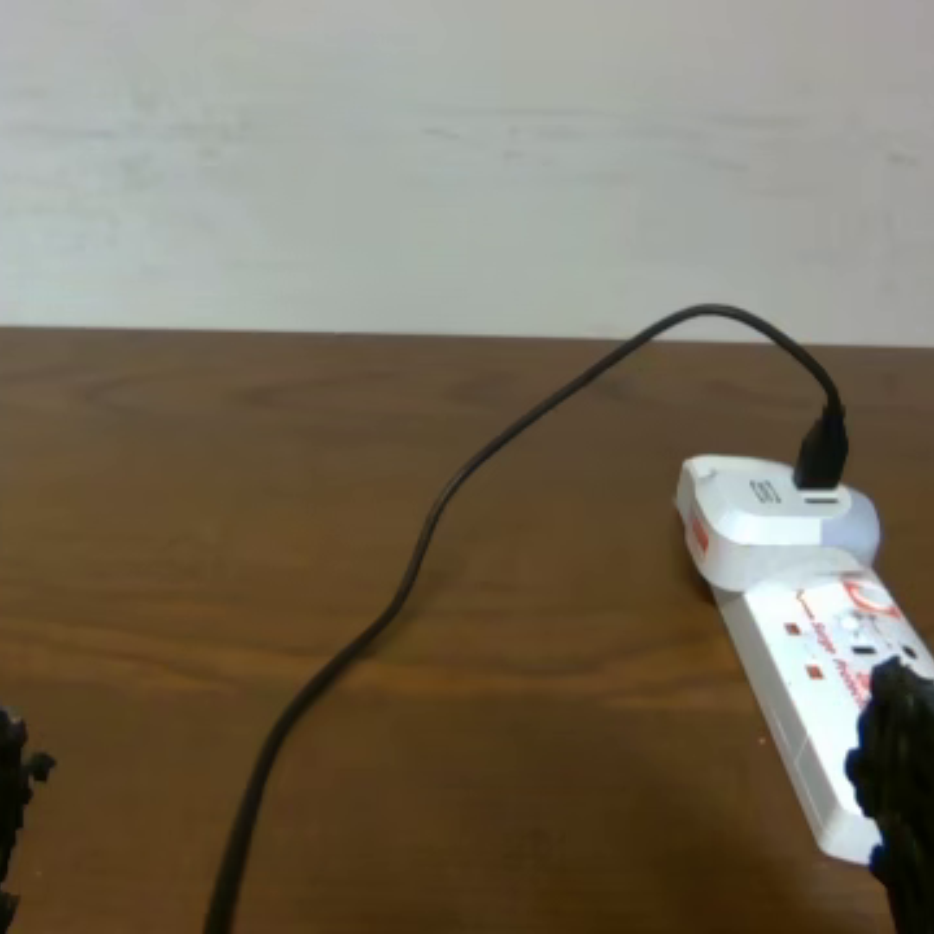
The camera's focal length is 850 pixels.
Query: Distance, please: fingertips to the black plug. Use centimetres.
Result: 28.7 centimeters
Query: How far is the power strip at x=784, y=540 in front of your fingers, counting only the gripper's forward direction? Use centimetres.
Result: 21.1 centimeters
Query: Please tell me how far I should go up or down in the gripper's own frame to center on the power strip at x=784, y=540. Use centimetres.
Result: down by 9.0 centimeters
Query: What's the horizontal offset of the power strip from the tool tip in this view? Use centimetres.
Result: right by 14.3 centimeters
